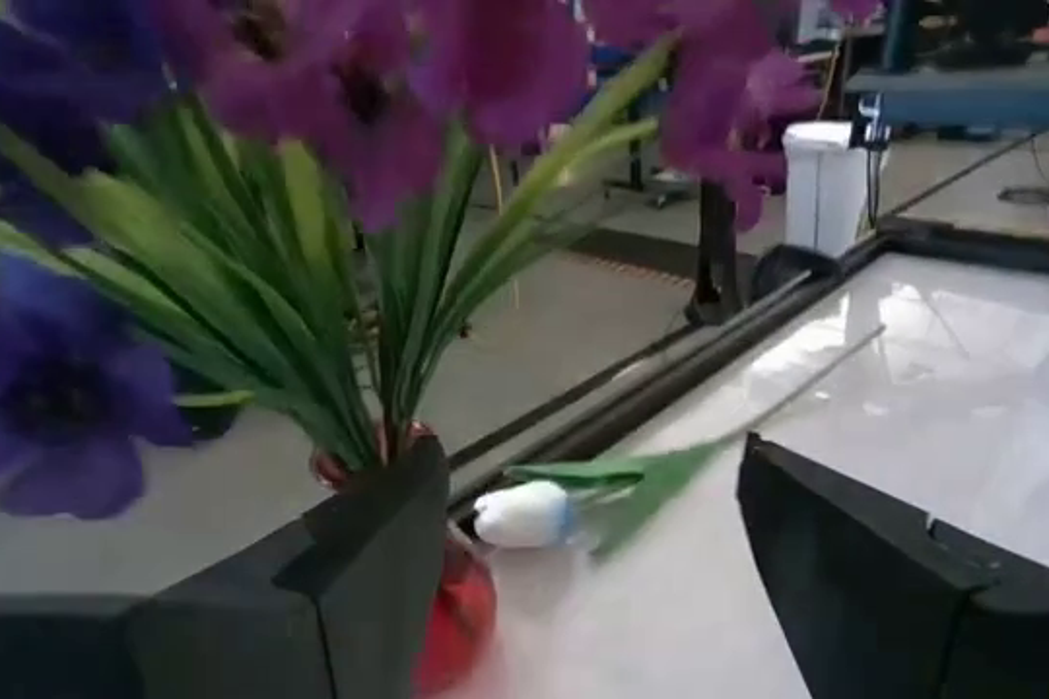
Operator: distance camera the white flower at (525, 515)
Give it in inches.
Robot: Depth: 11.8 in.
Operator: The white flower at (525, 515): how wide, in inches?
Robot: It measures about 1.2 in.
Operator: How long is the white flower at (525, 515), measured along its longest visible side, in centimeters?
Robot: That's around 4.8 cm.
